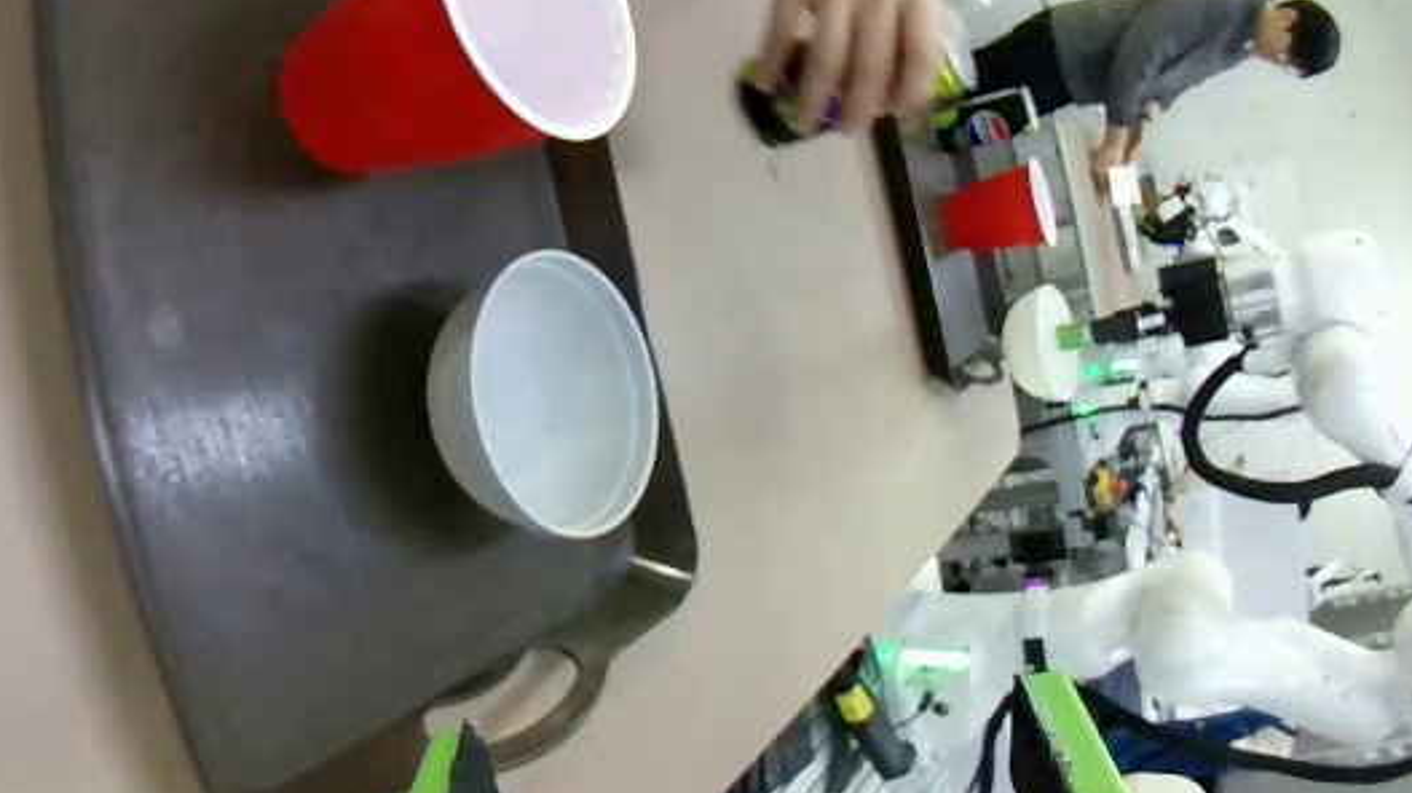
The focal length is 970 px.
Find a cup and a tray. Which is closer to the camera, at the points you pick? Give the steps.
Cup: pixel (1000, 210), depth ≈ 103.8 cm
Tray: pixel (328, 593), depth ≈ 31.7 cm
Depths: 31.7 < 103.8
Closer to the camera: tray
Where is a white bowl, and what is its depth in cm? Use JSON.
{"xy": [542, 392], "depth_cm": 40.9}
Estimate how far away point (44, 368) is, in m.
0.240
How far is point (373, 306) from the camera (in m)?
0.359
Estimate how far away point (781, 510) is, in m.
0.618
